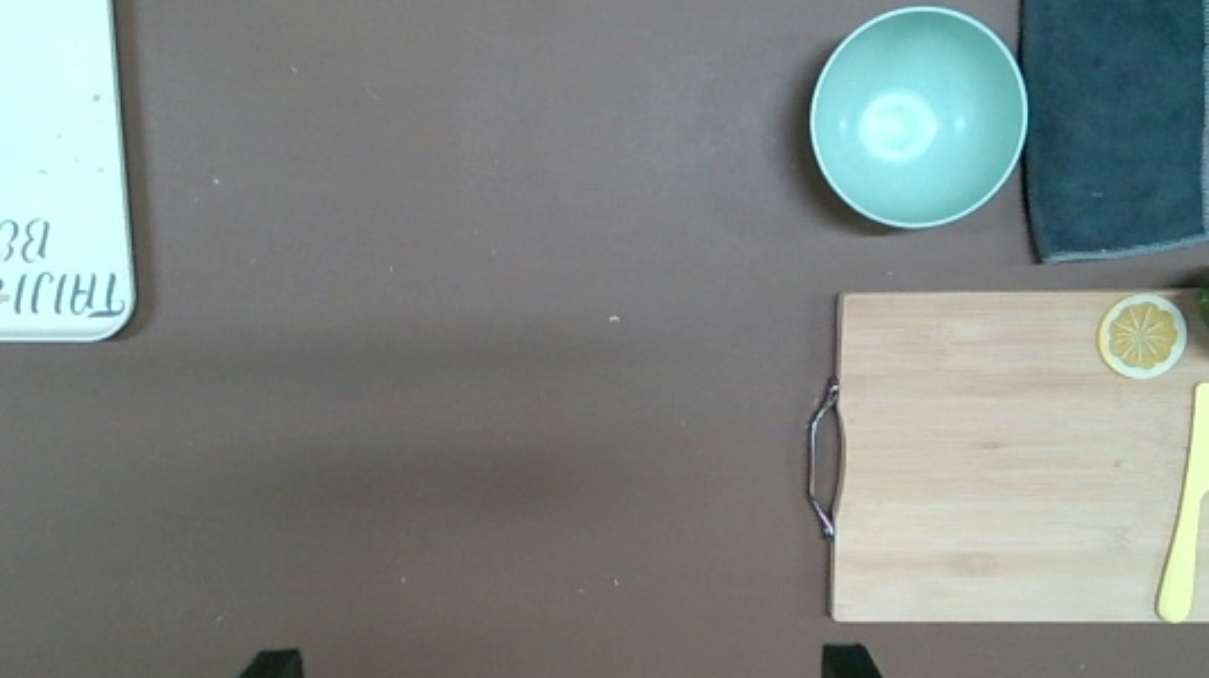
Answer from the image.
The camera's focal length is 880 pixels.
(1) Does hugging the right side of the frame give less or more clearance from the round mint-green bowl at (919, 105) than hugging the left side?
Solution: Less
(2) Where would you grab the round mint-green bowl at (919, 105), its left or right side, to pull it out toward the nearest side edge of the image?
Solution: Right
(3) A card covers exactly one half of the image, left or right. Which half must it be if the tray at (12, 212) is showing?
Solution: Right
